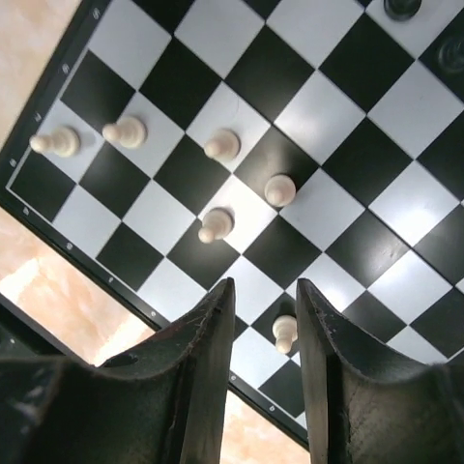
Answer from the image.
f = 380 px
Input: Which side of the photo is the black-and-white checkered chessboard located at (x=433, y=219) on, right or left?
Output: right
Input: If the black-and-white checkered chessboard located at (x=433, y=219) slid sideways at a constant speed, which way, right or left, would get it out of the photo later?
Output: left
